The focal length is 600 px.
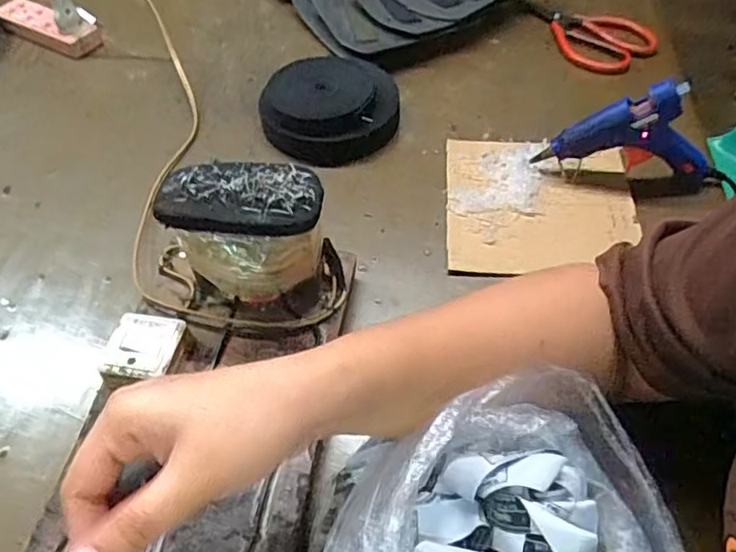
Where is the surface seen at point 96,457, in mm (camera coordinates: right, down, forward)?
(-109, 73, 241)

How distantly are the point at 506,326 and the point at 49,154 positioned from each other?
481mm

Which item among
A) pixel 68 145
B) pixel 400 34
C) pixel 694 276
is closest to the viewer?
pixel 694 276

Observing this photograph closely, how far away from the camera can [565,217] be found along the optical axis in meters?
0.513

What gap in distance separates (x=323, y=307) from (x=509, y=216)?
0.189 metres

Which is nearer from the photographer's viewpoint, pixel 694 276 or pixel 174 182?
pixel 694 276

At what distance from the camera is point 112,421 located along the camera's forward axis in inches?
9.51

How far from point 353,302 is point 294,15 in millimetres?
405

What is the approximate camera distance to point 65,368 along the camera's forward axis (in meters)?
0.426

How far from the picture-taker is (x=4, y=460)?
391 mm

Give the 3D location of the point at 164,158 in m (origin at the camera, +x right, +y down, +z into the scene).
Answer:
(-0.194, -0.112, 0.574)

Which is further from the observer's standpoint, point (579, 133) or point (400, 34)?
point (400, 34)

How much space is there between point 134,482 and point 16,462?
0.178 m

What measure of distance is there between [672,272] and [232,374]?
9.18 inches

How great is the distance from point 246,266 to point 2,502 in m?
0.210

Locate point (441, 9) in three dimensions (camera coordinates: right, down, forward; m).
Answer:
(0.082, -0.299, 0.676)

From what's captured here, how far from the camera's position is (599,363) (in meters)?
0.332

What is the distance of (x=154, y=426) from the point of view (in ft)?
0.783

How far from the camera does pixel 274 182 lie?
0.366 m

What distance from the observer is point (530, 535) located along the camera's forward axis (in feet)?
0.893

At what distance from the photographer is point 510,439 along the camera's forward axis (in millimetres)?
308

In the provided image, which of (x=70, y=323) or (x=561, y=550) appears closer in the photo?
(x=561, y=550)

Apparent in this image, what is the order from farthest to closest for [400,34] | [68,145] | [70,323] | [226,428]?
[400,34], [68,145], [70,323], [226,428]
